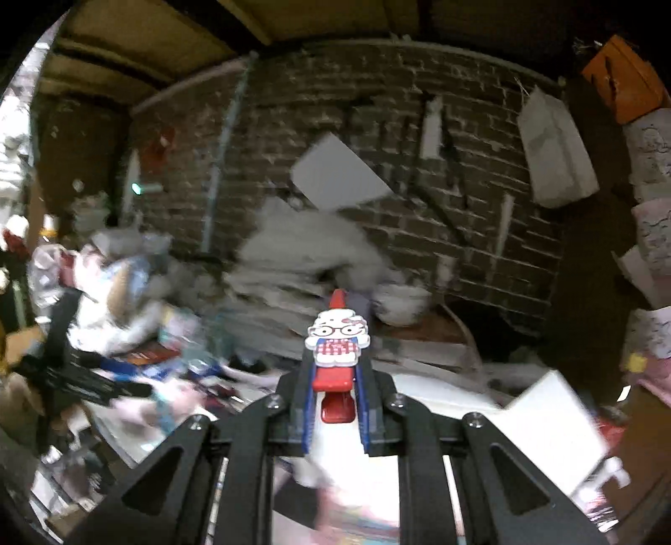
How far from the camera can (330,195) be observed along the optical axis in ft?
2.470

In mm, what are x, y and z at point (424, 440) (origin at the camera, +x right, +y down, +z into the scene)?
(25, 43, 58)

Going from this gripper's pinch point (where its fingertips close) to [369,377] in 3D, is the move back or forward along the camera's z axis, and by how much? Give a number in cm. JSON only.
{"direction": "back", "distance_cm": 3.5}

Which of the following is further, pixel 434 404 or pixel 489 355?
pixel 489 355

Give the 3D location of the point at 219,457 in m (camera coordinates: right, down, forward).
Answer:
(-0.037, 0.055, 0.062)

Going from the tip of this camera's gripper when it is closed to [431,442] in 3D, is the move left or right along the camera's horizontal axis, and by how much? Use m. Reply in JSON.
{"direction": "right", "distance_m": 0.025}

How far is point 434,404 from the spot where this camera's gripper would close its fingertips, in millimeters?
183

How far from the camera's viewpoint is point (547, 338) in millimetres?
526

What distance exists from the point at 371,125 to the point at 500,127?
421 mm

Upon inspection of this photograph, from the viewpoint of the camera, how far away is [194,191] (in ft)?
3.026

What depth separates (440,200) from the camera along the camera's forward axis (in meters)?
0.669

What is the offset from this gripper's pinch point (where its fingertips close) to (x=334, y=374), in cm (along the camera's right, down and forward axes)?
(-0.2, 0.1, -2.6)

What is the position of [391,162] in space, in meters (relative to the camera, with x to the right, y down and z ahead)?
(0.167, -0.365, 0.693)

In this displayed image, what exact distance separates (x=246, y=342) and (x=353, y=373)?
16.90 inches

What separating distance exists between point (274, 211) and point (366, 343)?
675 millimetres

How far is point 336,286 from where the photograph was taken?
59.5 cm

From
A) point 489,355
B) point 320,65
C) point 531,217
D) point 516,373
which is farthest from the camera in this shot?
point 320,65

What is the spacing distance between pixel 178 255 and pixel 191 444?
1162 millimetres

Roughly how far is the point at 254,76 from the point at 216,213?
625 mm

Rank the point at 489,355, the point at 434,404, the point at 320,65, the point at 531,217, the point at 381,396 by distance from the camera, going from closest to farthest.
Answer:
the point at 381,396
the point at 434,404
the point at 489,355
the point at 531,217
the point at 320,65

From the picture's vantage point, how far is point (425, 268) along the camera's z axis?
0.710 metres

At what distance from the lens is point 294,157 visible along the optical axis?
776 mm

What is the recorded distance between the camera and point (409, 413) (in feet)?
0.237

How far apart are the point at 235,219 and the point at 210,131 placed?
45.3 centimetres

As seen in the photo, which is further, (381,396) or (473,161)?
(473,161)

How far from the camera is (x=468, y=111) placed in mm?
591

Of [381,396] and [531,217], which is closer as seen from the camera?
[381,396]
